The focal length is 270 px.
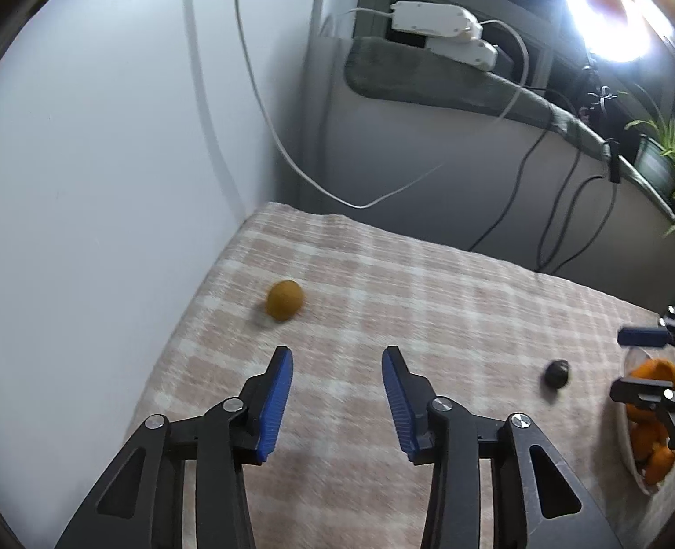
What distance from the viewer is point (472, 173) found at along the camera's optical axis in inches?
13.14

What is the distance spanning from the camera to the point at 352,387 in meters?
0.152

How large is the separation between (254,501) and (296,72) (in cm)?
39.2

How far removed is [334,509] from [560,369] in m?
0.192

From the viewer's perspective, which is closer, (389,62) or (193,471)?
(193,471)

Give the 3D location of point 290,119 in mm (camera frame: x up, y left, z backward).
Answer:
(192, 59, -293)

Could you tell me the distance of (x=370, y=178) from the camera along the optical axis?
0.381 meters

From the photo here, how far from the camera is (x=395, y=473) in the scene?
115mm

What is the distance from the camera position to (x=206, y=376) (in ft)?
0.466

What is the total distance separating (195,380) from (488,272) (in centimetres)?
26.6

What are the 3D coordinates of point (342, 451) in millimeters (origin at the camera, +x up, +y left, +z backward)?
(-95, -3, -123)

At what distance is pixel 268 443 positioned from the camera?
0.071 metres

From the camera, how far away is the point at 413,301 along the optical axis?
0.673 feet

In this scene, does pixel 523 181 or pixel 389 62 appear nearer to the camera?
pixel 389 62

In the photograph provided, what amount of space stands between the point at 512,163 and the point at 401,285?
0.908 feet

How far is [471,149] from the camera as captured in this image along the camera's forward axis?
312mm

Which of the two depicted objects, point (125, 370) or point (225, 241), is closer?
point (125, 370)

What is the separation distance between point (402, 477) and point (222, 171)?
0.783 feet

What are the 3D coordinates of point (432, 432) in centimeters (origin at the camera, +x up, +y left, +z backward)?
(-4.8, -2.9, -6.8)

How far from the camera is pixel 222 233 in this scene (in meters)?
0.211

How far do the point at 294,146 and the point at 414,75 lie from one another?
0.621ft

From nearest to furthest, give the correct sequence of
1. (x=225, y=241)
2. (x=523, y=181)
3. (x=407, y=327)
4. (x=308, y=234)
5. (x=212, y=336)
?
(x=212, y=336) → (x=407, y=327) → (x=225, y=241) → (x=308, y=234) → (x=523, y=181)

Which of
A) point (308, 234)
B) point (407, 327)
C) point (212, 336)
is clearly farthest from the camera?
point (308, 234)
